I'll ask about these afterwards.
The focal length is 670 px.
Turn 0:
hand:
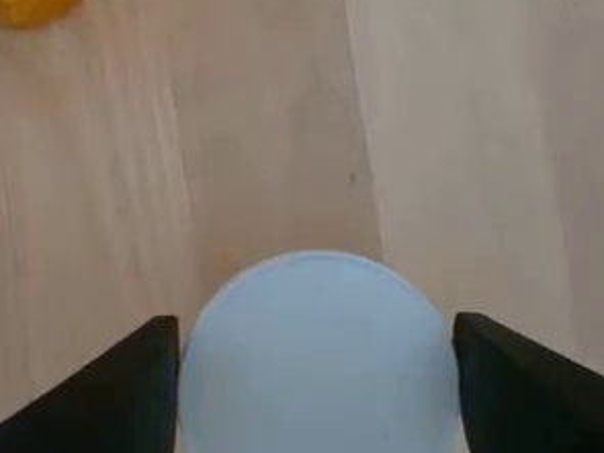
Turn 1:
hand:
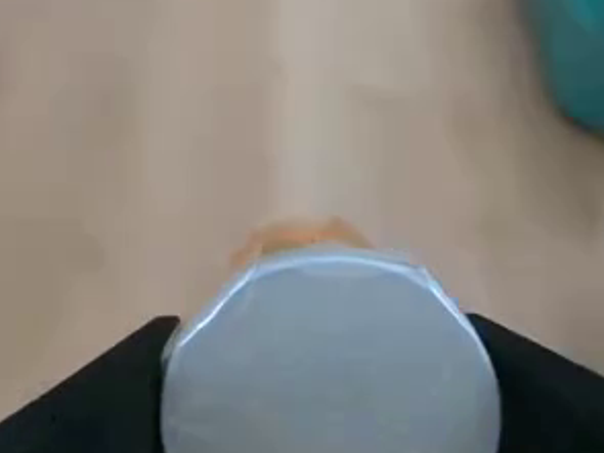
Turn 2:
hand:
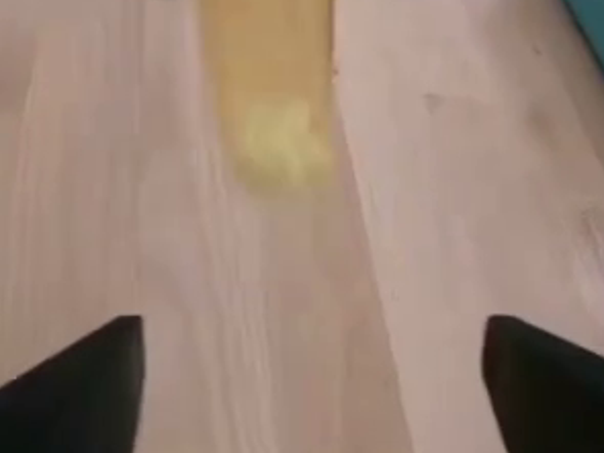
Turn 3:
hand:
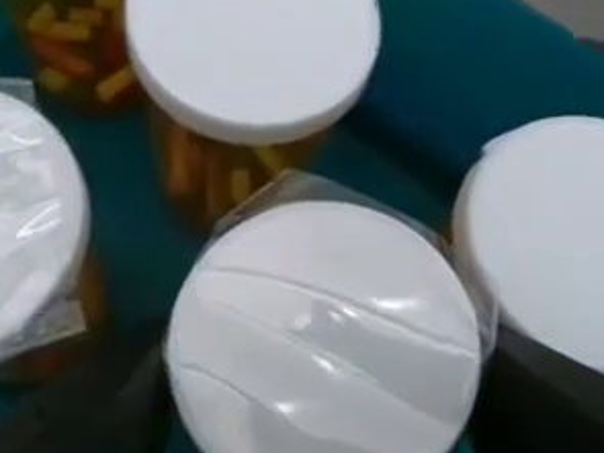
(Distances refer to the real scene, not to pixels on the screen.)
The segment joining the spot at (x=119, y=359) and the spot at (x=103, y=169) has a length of 96mm.
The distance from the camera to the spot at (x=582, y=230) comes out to 111mm.
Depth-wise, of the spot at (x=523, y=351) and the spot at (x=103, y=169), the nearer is the spot at (x=523, y=351).
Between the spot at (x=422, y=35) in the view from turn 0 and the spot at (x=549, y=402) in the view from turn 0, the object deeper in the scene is the spot at (x=422, y=35) in the view from turn 0.
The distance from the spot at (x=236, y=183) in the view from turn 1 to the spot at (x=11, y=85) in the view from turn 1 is 123mm.
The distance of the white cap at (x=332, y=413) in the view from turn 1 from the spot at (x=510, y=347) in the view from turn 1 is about 27mm.
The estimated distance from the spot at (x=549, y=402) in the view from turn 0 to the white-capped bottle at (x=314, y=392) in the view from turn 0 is 37mm.
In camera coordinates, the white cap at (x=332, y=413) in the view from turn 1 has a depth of 85mm.
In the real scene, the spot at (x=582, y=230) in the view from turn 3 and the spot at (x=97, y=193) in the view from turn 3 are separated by 114mm, point to point.
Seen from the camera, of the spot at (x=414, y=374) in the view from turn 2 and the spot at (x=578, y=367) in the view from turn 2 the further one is the spot at (x=414, y=374) in the view from turn 2.
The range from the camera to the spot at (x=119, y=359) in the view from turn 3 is 85mm.
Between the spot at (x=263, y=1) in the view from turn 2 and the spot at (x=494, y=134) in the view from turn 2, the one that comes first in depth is the spot at (x=263, y=1) in the view from turn 2.
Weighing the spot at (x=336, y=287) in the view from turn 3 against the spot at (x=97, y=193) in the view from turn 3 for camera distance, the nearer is the spot at (x=336, y=287) in the view from turn 3.
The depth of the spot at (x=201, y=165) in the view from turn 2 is 272mm.
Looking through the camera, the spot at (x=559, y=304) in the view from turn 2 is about 287mm away.
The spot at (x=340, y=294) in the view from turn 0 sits 105mm from the camera.
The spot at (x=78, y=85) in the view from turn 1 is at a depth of 331mm.
